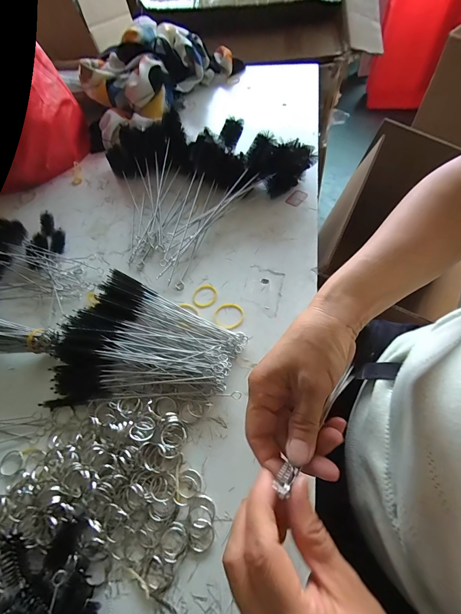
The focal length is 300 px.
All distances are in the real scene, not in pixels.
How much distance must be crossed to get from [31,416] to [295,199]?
471mm

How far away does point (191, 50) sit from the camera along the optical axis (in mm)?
656

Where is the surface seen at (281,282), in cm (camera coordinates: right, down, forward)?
(7.0, -3.4, 40.1)

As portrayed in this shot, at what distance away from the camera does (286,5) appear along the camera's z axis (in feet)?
2.68

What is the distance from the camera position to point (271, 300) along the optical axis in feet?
1.27

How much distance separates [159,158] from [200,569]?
563 mm

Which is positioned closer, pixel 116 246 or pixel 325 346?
pixel 325 346

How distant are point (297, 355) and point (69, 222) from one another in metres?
0.47

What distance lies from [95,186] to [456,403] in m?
0.61

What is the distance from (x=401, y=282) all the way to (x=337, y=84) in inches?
33.02

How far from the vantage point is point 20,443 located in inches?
12.87

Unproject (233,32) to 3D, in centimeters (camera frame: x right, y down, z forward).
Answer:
(1.0, -81.8, 88.1)

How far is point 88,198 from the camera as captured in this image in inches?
20.95

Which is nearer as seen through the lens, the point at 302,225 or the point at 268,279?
the point at 268,279

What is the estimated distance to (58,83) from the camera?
532 mm

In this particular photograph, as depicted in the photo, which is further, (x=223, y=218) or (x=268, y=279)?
(x=223, y=218)

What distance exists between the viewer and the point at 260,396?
21.5cm

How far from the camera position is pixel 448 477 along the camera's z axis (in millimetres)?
191

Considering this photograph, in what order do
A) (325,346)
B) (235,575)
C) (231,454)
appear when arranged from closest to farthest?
(235,575) < (325,346) < (231,454)

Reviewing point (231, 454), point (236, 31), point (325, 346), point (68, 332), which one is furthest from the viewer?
point (236, 31)

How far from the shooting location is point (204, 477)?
292 millimetres

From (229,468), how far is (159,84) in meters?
0.72

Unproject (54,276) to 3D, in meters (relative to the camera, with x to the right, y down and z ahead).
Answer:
(-0.257, -0.045, 0.431)
